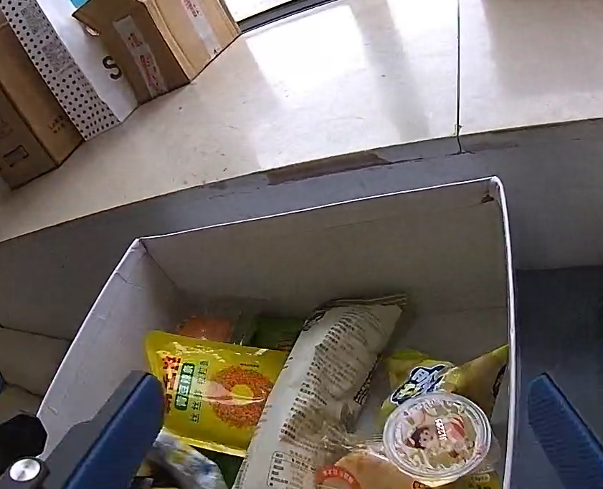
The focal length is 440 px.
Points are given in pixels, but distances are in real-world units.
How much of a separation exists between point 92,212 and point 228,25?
504 millimetres

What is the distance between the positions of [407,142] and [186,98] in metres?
0.425

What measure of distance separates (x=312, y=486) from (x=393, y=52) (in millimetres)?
374

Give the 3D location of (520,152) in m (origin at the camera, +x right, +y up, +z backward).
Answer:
(0.132, 0.057, -0.241)

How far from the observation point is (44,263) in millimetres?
561

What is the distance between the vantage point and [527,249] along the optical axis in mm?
293

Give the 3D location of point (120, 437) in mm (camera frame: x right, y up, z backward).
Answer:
(-42, -43, -87)

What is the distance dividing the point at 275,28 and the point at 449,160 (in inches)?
21.98

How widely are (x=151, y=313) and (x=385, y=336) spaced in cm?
19.7

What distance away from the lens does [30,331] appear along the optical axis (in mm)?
860

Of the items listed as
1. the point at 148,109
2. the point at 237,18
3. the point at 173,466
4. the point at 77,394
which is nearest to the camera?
the point at 173,466

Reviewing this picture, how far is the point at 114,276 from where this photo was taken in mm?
332

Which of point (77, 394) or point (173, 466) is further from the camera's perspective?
point (77, 394)

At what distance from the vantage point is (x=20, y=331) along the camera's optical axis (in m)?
0.887

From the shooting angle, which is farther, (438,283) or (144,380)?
(438,283)

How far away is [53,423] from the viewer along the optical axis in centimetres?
25.6

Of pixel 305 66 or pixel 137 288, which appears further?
pixel 305 66

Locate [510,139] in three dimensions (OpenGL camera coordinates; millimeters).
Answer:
(124, 64, -238)

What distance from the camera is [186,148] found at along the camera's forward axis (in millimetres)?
433

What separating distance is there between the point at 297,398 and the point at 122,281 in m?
0.181

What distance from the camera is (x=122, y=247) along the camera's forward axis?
45.4 cm

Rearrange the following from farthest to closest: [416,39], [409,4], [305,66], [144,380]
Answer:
1. [409,4]
2. [305,66]
3. [416,39]
4. [144,380]

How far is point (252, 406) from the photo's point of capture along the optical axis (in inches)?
11.26
